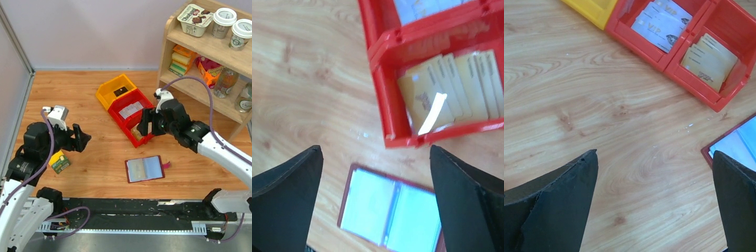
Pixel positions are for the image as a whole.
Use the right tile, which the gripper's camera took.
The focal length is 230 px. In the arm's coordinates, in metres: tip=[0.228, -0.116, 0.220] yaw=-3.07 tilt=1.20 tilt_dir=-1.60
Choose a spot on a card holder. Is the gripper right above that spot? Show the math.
Card holder: pixel (747, 143)
Going straight down, the gripper lands at: (619, 179)
Gap right in the picture ≈ 0.233 m
Gap up in the picture ≈ 0.071 m
Picture right, in the arm's axes = (cos(yaw), sin(yaw)) = (cos(-3.07), sin(-3.07)) = (-0.997, -0.072)
Picture up, in the arm's axes = (-sin(yaw), cos(yaw)) = (0.072, -0.997)
Move = gap right × picture right + gap up × picture up = 0.233 × (-0.997, -0.072) + 0.071 × (0.072, -0.997) = (-0.227, -0.088) m
New position = tip + move = (0.228, -0.116) + (-0.227, -0.088) = (0.001, -0.204) m
Length of the move = √((-0.227)² + (-0.088)²) = 0.243 m
Lined up (within 0.02 m)? 0.243 ≥ 0.02, so no
